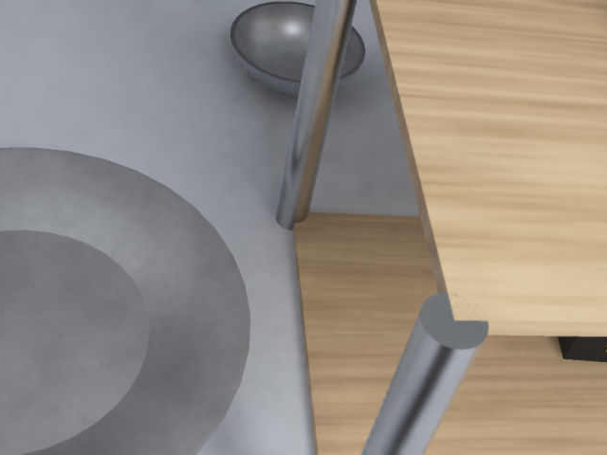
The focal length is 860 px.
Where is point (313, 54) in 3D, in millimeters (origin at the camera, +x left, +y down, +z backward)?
(-5, -86, -428)

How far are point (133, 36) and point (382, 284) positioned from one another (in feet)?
0.89

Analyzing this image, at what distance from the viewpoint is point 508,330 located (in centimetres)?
24.0

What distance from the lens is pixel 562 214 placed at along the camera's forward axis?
26.9 centimetres

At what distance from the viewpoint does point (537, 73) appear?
31.9 centimetres

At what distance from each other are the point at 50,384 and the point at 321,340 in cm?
13.7

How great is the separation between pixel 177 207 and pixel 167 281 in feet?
0.16

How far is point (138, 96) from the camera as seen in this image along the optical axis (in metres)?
0.58

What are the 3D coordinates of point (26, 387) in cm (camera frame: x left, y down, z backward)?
(13.3, 7.7, -42.0)

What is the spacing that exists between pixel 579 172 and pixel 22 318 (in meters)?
0.29

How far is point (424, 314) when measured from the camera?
234mm

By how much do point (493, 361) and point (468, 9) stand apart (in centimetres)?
20.7

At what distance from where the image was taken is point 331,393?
0.44m

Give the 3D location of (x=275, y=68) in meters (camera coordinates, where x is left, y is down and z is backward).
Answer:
(0.020, -0.113, -0.617)

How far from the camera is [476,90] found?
306mm

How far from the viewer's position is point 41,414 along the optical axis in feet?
1.35

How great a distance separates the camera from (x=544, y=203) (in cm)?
27.1
